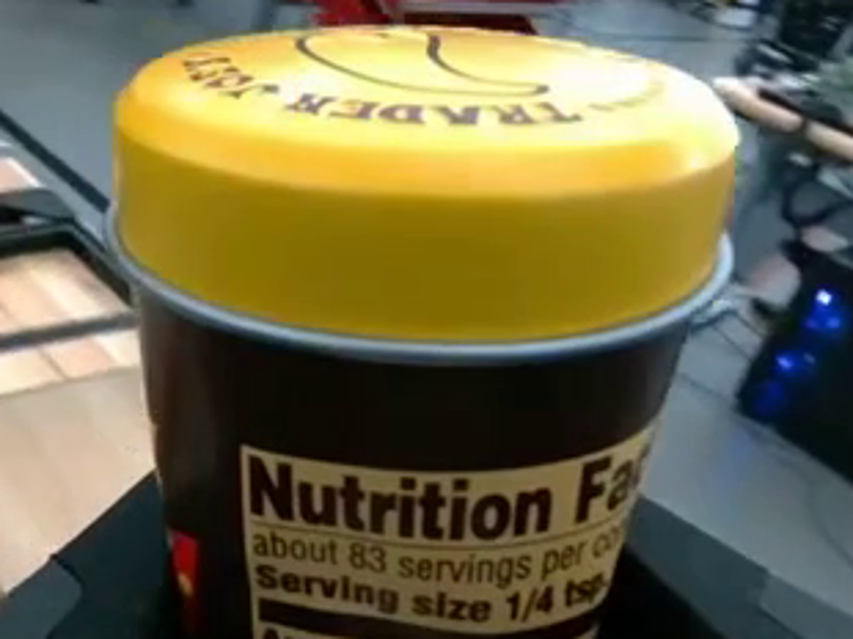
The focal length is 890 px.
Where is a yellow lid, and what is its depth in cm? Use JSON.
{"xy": [400, 183], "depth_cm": 5.1}
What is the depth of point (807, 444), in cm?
231.1
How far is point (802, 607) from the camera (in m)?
0.07
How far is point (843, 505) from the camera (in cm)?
215.0
